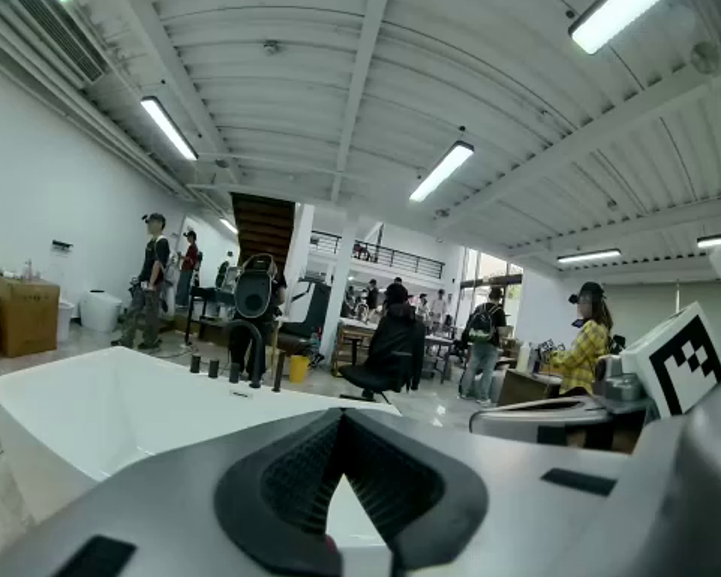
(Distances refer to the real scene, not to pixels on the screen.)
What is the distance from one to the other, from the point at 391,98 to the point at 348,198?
6.617 feet

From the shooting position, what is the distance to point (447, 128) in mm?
1883

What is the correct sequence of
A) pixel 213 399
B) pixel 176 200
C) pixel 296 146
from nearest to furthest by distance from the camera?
pixel 213 399
pixel 296 146
pixel 176 200

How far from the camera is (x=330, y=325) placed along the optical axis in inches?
137.69

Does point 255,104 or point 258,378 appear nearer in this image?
point 258,378

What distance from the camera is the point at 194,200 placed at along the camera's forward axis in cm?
361.2

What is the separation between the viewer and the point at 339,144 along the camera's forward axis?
2429mm

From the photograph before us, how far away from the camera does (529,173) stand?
194.2cm

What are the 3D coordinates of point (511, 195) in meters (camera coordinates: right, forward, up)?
(2.008, 2.636, 1.234)

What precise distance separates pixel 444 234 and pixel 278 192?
2.97 metres

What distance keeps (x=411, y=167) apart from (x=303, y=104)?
143.9cm

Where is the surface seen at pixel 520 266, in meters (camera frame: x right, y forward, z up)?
(3.439, 4.378, 0.506)

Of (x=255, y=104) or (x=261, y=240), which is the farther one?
(x=261, y=240)

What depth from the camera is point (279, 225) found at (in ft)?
13.87

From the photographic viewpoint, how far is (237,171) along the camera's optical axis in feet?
9.98

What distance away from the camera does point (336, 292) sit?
3.55m

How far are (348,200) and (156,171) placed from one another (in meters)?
3.08

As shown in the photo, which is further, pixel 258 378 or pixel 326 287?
pixel 326 287

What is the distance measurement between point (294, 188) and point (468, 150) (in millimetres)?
2620

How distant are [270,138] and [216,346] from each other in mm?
2915

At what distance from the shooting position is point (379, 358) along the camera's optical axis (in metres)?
2.17

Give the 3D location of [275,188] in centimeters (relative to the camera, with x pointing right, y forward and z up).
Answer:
(-134.7, 333.6, 163.6)

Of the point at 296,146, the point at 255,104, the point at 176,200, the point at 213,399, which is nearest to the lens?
the point at 213,399
